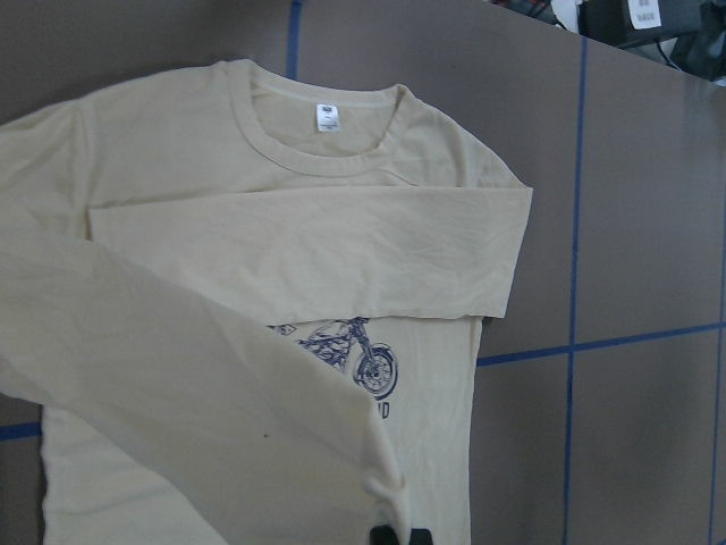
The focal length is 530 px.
Depth to pixel (665, 269), please. Use centimetres.
=> about 79.6 centimeters
Calculate the distance from pixel (614, 120) to pixel (478, 17). Use centimetres.
=> about 26.4 centimeters
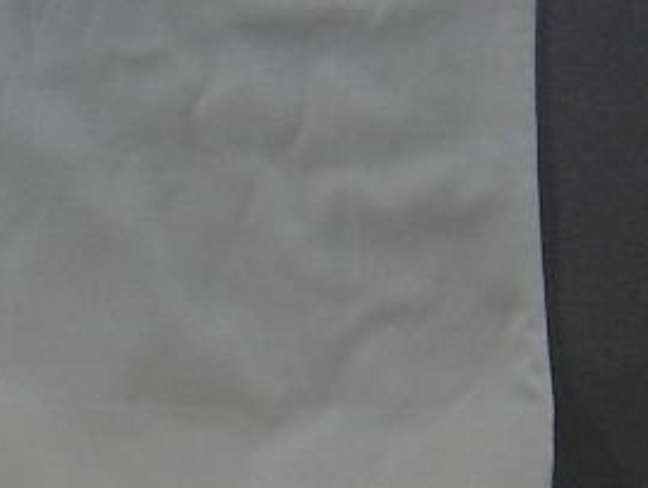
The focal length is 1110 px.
Depth to pixel (577, 402), please. Use centimetres.
=> about 21.9 centimeters
Calculate the distance from pixel (342, 395) to pixel (25, 472). Use centimetres.
=> about 6.9 centimeters
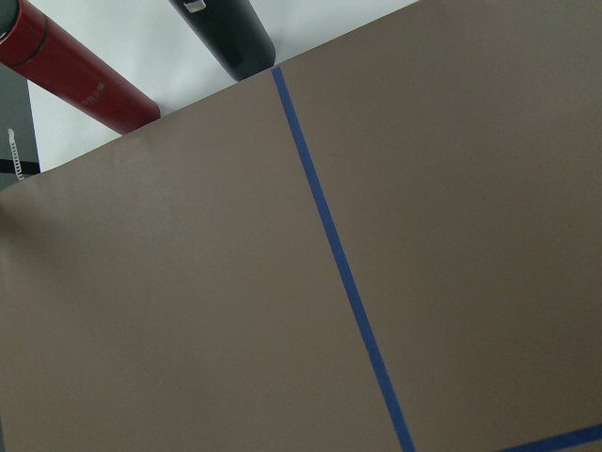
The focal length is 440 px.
Depth to pixel (86, 231), please. Use centimetres.
=> about 46.9 centimeters
Calculate the distance from pixel (10, 59) to pixel (89, 334). Use centimetres.
=> about 26.9 centimeters
